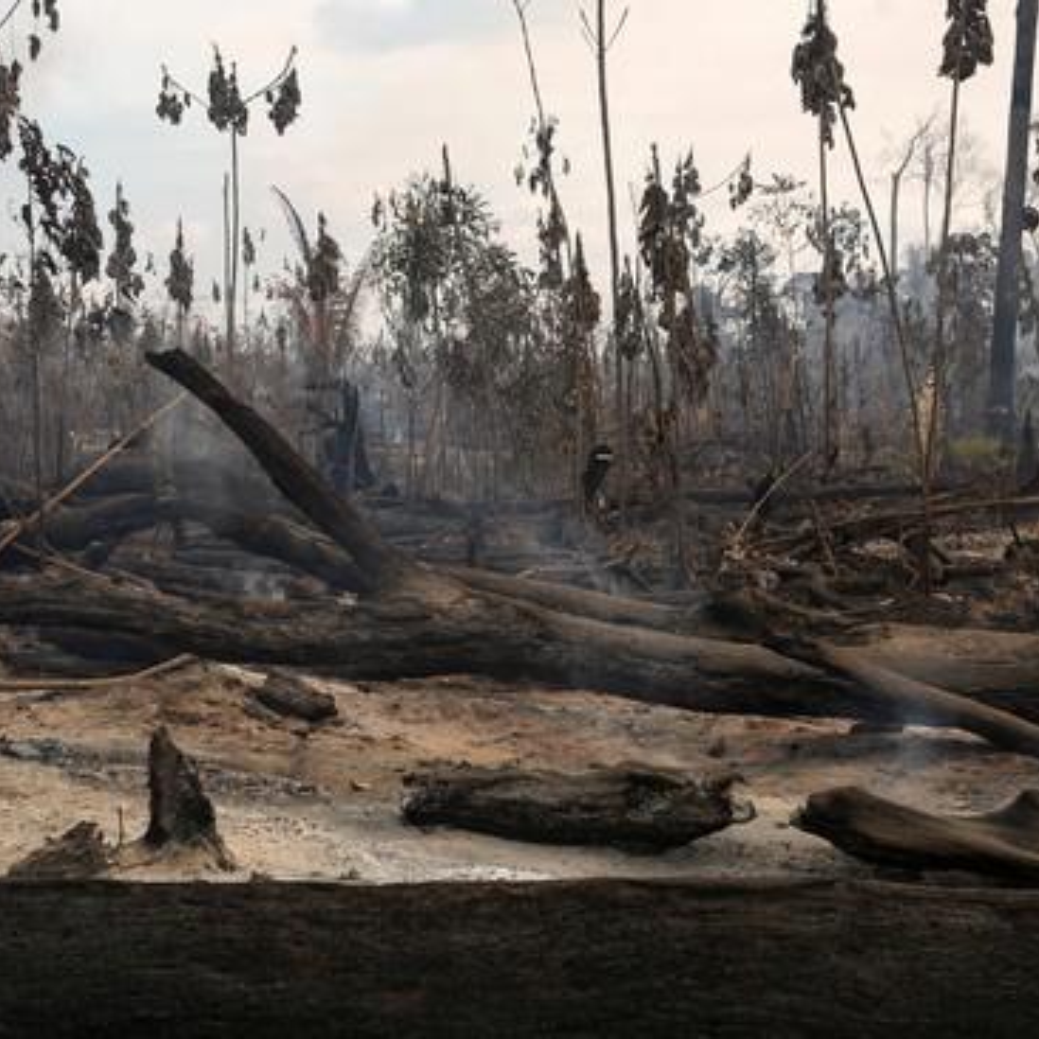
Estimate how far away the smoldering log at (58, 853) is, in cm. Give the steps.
Endpoints: (6, 876), (101, 826)
Physical span ≈ 22.1 cm
Span in pixels = sqrt((101 - 6)^2 + (876 - 826)^2) = 107 px
Focal length ≈ 1520 px
Depth = focal length * physical span / span in pixels = 1520 * 22.1 / 107 = 313.9 cm
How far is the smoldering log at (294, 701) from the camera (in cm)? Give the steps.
Endpoints: (255, 684), (338, 717)
Physical span ≈ 30.1 cm
Span in pixels = sqrt((338 - 255)^2 + (717 - 684)^2) = 89 px
Depth = focal length * physical span / span in pixels = 1520 * 30.1 / 89 = 514.1 cm
